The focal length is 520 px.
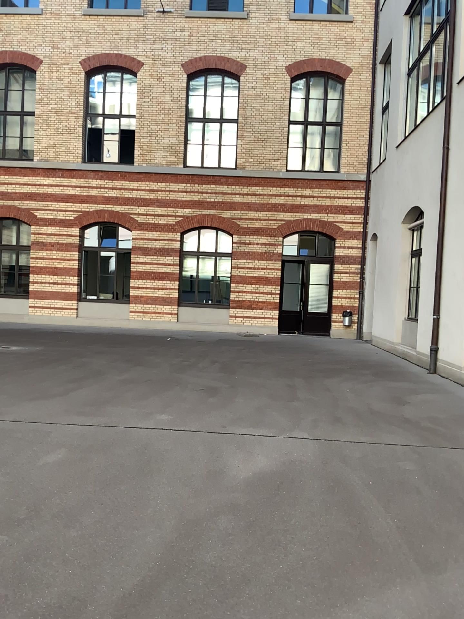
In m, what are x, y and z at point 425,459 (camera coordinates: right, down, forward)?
(1.61, 1.27, 4.32)

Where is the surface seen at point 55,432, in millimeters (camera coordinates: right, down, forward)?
(-1538, 1084, 4469)

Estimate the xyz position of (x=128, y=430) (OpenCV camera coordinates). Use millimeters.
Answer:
(-946, 1106, 4648)

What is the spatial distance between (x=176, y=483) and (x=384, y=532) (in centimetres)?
139

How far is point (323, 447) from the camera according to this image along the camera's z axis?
450cm

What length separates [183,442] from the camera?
4.43 meters

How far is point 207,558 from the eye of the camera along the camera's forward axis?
2645 mm

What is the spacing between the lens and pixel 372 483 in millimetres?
3730

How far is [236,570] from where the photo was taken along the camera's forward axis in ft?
8.37

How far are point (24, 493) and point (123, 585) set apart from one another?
4.02 ft

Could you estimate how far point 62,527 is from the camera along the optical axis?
114 inches

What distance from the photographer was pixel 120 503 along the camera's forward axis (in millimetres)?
3221

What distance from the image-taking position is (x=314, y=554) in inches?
108

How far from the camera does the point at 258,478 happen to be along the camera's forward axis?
3.71 meters
